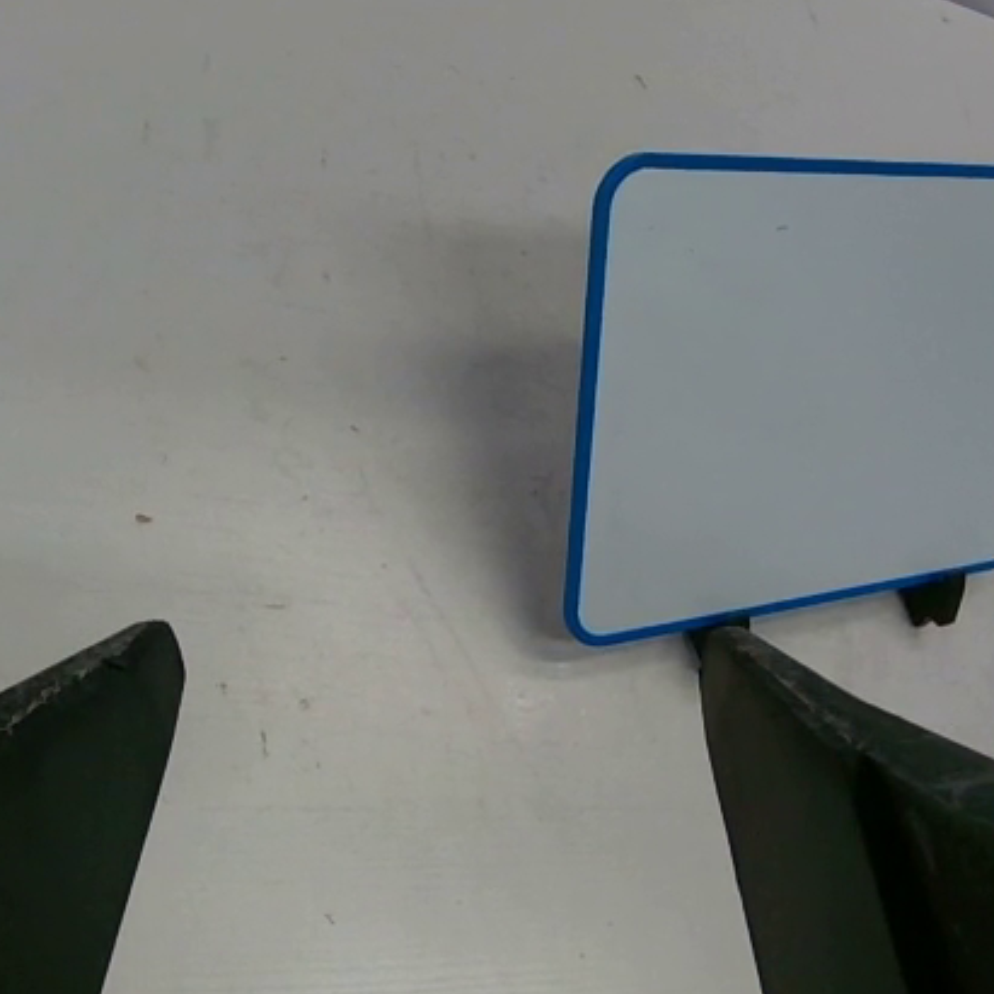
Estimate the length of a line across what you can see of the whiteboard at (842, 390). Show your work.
Physical span ~ 20.9 cm
Opposite edges: (834, 599), (852, 164)
Apparent span = sqrt((852 - 834)**2 + (599 - 164)**2) = 435 px
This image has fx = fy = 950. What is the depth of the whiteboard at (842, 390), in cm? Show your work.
Distance from the camera = focal length * physical span / apparent span = 950 * 20.9 / 435 = 45.6 cm
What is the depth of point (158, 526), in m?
0.406
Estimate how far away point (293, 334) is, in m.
0.454
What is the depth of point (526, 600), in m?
0.454
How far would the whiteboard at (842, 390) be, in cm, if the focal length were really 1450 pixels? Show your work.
Distance from the camera = focal length * physical span / apparent span = 1450 * 20.9 / 435 = 69.7 cm
